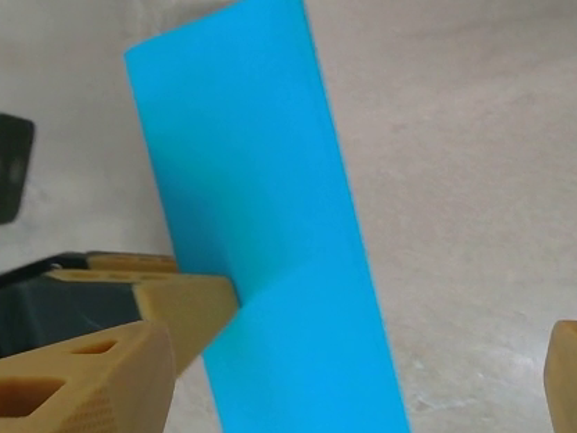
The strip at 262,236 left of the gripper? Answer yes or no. yes
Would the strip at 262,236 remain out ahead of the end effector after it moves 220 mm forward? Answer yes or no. no
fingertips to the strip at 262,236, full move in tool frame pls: 37 mm to the left, 50 mm down and 101 mm forward
